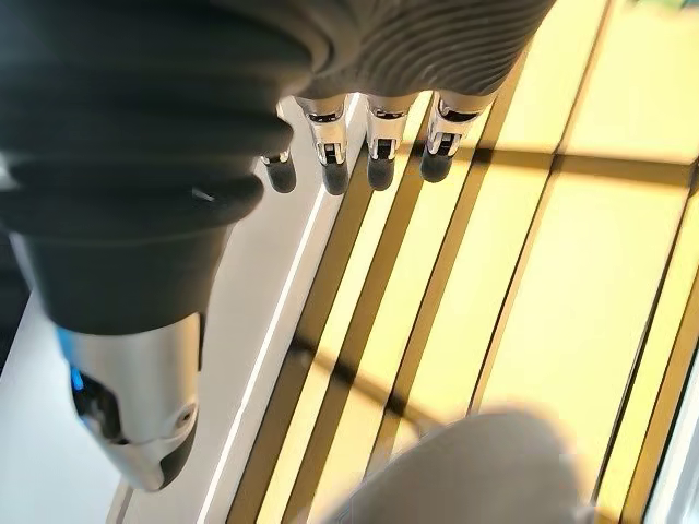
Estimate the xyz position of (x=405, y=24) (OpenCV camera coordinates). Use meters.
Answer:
(0.016, -0.055, 0.075)

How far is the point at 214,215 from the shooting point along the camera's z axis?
70 mm

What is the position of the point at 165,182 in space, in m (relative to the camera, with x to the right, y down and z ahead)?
(-0.030, -0.017, 0.062)

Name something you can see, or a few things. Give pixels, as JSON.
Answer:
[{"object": "amber panelled wall", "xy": [546, 274]}]

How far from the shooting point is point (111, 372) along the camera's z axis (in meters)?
0.082

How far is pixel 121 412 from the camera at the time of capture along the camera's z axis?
8.8cm

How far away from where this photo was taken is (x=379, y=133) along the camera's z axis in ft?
0.522

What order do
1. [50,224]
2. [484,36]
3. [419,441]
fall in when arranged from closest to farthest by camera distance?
[50,224] → [484,36] → [419,441]

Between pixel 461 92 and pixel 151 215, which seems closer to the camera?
pixel 151 215

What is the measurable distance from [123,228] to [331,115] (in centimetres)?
10.4

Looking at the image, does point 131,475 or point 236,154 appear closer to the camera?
point 236,154

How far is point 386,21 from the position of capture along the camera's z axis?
0.074 meters

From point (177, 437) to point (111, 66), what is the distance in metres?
0.091

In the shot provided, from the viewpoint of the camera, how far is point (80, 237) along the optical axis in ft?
0.200

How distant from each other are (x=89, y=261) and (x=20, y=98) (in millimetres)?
27

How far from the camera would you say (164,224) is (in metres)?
0.065

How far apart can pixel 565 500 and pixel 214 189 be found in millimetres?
168

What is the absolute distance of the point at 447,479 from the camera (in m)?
0.131
